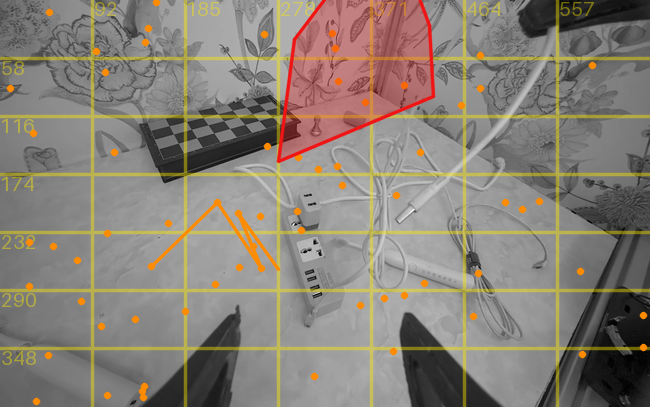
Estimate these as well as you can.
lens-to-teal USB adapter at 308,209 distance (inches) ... 12.9
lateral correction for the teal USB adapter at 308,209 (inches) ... 0.7 to the left
